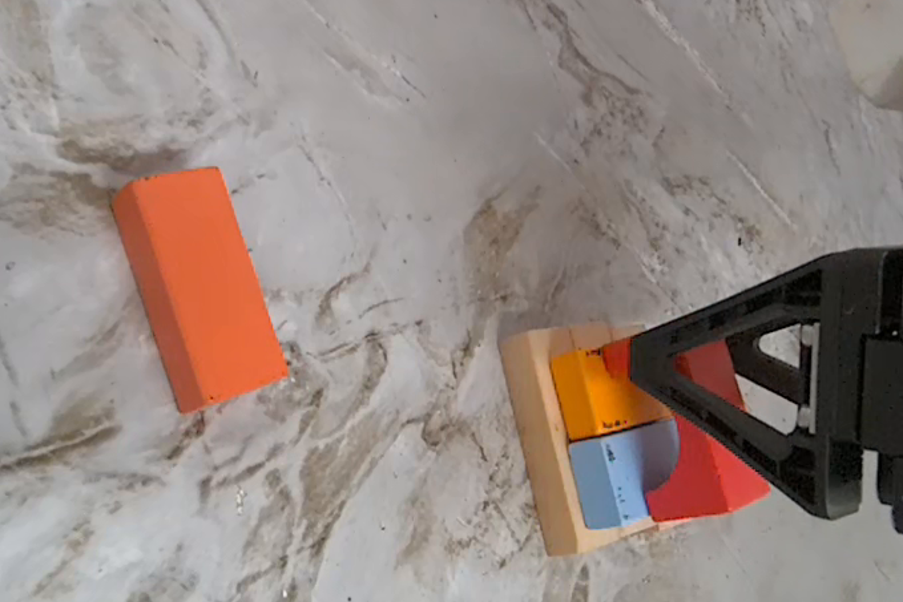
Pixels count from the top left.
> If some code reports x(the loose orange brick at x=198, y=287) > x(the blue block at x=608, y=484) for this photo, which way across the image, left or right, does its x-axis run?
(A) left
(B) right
(A) left
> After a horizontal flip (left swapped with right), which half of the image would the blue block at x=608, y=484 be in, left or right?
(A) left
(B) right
(A) left
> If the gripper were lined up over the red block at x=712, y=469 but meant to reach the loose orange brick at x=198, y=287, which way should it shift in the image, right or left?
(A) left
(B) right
(A) left
